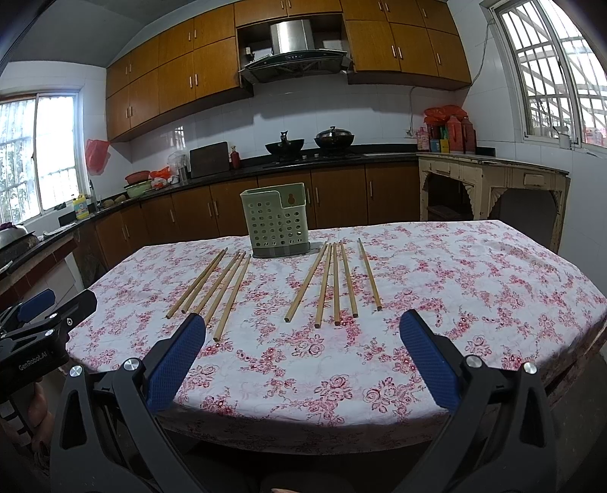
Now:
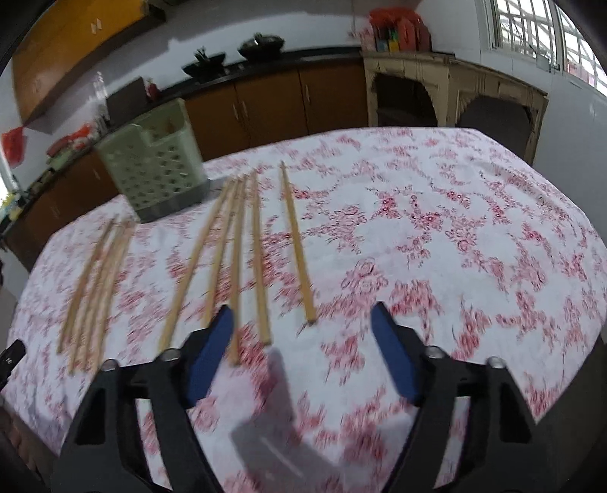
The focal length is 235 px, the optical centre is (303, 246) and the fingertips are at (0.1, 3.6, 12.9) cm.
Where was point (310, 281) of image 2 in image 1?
[378, 294]
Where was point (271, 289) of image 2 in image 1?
[357, 296]
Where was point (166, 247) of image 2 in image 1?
[284, 273]
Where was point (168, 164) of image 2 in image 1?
[291, 223]
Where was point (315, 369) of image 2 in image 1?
[380, 328]
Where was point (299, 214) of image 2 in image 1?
[372, 267]
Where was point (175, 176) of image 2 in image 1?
[293, 232]
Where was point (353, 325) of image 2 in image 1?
[399, 313]
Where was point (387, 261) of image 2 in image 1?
[419, 289]
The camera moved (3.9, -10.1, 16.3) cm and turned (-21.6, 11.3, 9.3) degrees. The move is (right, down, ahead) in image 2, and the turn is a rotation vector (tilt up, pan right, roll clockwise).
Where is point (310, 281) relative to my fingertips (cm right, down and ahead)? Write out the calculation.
In image 1: (378, 294)
Lens distortion: small
Corrected for the turn = (378, 294) rotated by (21.6, -11.3, -9.3) degrees = (329, 196)
Shift in y = 196 - 281 = -85 px
Pixels from centre = 196 - 246 = -50 px
Depth = (focal length * move down - pixels from centre * move ahead) / shift = (235 * (-10.1) - (-50) * 16.3) / (-85) = (-2373.5 - (-815)) / (-85) = -1558.5 / (-85) = 18.3 cm
Right of the camera = (x - centre x) * depth / focal length = (310 - 303) * 18.3 / 235 = 0.5 cm
Down from the camera = (y - centre y) * depth / focal length = (281 - 246) * 18.3 / 235 = 2.7 cm
From the fingertips = (right, down, depth) - fingertips = (0.5, 2.7, 18.3) - (0.1, 3.6, 12.9) = (0.4, -0.9, 5.4) cm
Between the fingers? no
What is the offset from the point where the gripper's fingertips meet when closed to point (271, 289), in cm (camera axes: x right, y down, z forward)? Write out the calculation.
In image 1: (357, 296)
Lens distortion: small
Corrected for the turn = (357, 296) rotated by (21.6, -11.3, -9.3) degrees = (309, 201)
Shift in y = 201 - 289 = -88 px
Pixels from centre = 201 - 246 = -45 px
Depth = (focal length * move down - pixels from centre * move ahead) / shift = (235 * (-10.1) - (-45) * 16.3) / (-88) = (-2373.5 - (-733.5)) / (-88) = -1640 / (-88) = 18.6 cm
Right of the camera = (x - centre x) * depth / focal length = (271 - 303) * 18.6 / 235 = -2.5 cm
Down from the camera = (y - centre y) * depth / focal length = (289 - 246) * 18.6 / 235 = 3.4 cm
From the fingertips = (right, down, depth) - fingertips = (-2.5, 3.4, 18.6) - (0.1, 3.6, 12.9) = (-2.6, -0.2, 5.7) cm
Between the fingers? no
